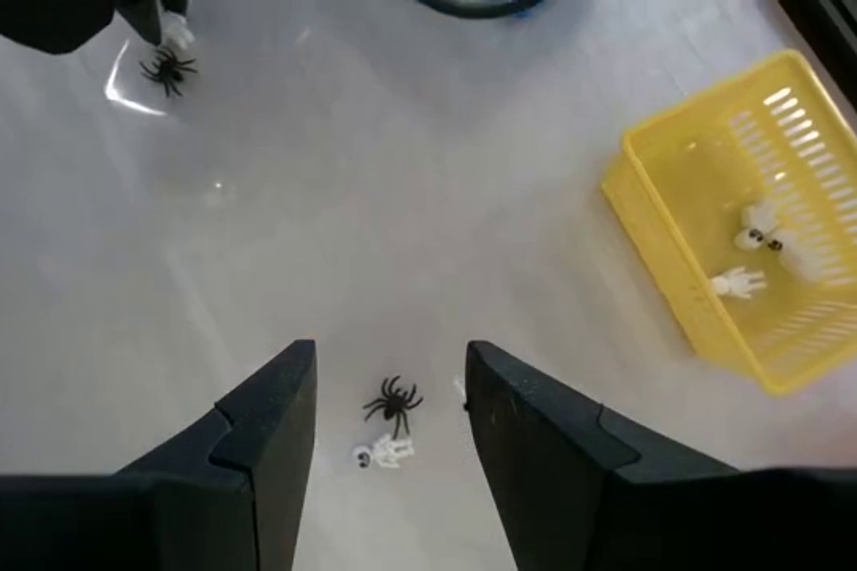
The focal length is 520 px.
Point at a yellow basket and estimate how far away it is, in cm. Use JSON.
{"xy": [754, 143], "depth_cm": 30.6}
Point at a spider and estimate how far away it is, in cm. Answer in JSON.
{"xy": [394, 403], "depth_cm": 29.7}
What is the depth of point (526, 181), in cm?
31.8
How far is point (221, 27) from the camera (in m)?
0.33
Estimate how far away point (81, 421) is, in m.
0.29
